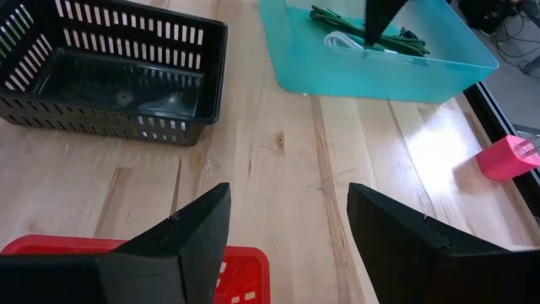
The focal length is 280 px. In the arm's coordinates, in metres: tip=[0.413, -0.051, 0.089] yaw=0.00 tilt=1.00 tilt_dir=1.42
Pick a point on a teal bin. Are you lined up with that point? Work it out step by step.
Teal bin: pixel (317, 68)
Where the gripper would land if lowered straight down: (250, 261)
Offset right in the picture ≈ 0.053 m
Offset up in the picture ≈ 0.173 m
Picture right, in the arm's axes = (cos(yaw), sin(yaw)) = (cos(0.00), sin(0.00)) = (1.000, 0.000)
Picture up, in the arm's axes = (-sin(yaw), cos(yaw)) = (0.000, 1.000)
Move = offset right * picture right + offset up * picture up = 0.053 * (1.000, 0.000) + 0.173 * (0.000, 1.000) = (0.053, 0.173) m
Goal = tip + move = (0.413, -0.051) + (0.053, 0.173) = (0.466, 0.122) m
Length of the move = sqrt(0.053^2 + 0.173^2) = 0.181 m
Lined up (within 0.02 m)? 0.181 >= 0.02, so no
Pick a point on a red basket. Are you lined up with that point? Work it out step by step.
Red basket: pixel (245, 273)
Where the gripper would land if lowered straight down: (250, 261)
Offset right in the picture ≈ -0.010 m
Offset up in the picture ≈ -0.016 m
Picture right, in the arm's axes = (cos(yaw), sin(yaw)) = (cos(0.00), sin(0.00)) = (1.000, 0.000)
Picture up, in the arm's axes = (-sin(yaw), cos(yaw)) = (0.000, 1.000)
Move = offset right * picture right + offset up * picture up = -0.010 * (1.000, 0.000) + (-0.016) * (0.000, 1.000) = (-0.010, -0.016) m
Goal = tip + move = (0.413, -0.051) + (-0.010, -0.016) = (0.403, -0.067) m
Length of the move = sqrt((-0.010)^2 + (-0.016)^2) = 0.019 m
Lined up (within 0.02 m)? 0.019 < 0.02, so yes
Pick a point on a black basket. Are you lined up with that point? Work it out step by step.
Black basket: pixel (113, 64)
Where the gripper would land if lowered straight down: (250, 261)
Offset right in the picture ≈ -0.135 m
Offset up in the picture ≈ 0.160 m
Picture right, in the arm's axes = (cos(yaw), sin(yaw)) = (cos(0.00), sin(0.00)) = (1.000, 0.000)
Picture up, in the arm's axes = (-sin(yaw), cos(yaw)) = (0.000, 1.000)
Move = offset right * picture right + offset up * picture up = -0.135 * (1.000, 0.000) + 0.160 * (0.000, 1.000) = (-0.135, 0.160) m
Goal = tip + move = (0.413, -0.051) + (-0.135, 0.160) = (0.278, 0.109) m
Length of the move = sqrt((-0.135)^2 + 0.160^2) = 0.209 m
Lined up (within 0.02 m)? 0.209 >= 0.02, so no
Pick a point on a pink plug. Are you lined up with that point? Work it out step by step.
Pink plug: pixel (510, 157)
Where the gripper would land if lowered straight down: (250, 261)
Offset right in the picture ≈ 0.261 m
Offset up in the picture ≈ 0.108 m
Picture right, in the arm's axes = (cos(yaw), sin(yaw)) = (cos(0.00), sin(0.00)) = (1.000, 0.000)
Picture up, in the arm's axes = (-sin(yaw), cos(yaw)) = (0.000, 1.000)
Move = offset right * picture right + offset up * picture up = 0.261 * (1.000, 0.000) + 0.108 * (0.000, 1.000) = (0.261, 0.108) m
Goal = tip + move = (0.413, -0.051) + (0.261, 0.108) = (0.674, 0.057) m
Length of the move = sqrt(0.261^2 + 0.108^2) = 0.282 m
Lined up (within 0.02 m)? 0.282 >= 0.02, so no
